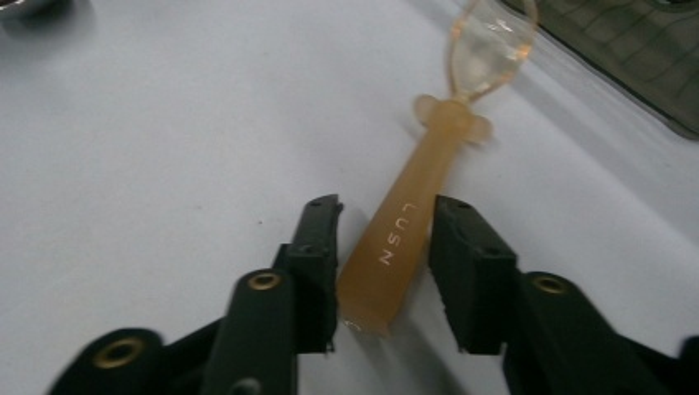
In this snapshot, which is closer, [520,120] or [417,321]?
[417,321]

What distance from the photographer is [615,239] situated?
0.11 m

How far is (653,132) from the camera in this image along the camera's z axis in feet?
0.41

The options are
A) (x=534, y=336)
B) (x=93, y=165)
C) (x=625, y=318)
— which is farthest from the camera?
(x=93, y=165)

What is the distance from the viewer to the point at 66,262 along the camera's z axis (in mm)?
113

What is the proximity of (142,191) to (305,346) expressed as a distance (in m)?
0.09

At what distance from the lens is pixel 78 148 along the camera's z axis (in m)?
0.13

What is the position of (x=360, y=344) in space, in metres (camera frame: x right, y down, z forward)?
(0.003, 0.041, 0.100)

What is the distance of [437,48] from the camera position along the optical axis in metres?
0.14

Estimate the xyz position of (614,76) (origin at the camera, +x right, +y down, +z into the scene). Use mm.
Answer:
(97, -44, 130)

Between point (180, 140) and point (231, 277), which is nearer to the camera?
point (231, 277)

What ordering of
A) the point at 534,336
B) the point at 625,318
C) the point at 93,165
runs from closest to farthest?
the point at 534,336
the point at 625,318
the point at 93,165

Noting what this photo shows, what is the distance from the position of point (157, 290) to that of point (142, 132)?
61 millimetres

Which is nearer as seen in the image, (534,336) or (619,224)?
(534,336)

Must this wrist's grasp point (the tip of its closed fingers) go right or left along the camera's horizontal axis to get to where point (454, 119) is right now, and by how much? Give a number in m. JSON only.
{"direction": "right", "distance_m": 0.027}

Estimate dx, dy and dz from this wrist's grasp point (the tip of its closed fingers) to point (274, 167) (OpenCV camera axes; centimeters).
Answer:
(-3.5, -1.7, 1.2)

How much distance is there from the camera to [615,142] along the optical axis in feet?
0.40

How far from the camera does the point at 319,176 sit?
122 millimetres

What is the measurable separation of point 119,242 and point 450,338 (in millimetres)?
107

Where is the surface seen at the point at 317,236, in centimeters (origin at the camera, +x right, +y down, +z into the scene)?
(-0.7, 0.8, 7.4)

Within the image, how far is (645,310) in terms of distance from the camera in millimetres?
101

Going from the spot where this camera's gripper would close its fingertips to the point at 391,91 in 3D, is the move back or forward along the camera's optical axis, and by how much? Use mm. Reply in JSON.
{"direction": "forward", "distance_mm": 23}

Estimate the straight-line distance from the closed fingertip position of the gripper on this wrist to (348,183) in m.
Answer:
0.02

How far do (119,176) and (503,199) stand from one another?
5.17 inches

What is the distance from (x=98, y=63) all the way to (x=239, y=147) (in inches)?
3.07

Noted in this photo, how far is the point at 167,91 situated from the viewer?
14.0 centimetres

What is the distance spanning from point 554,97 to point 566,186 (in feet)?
0.12
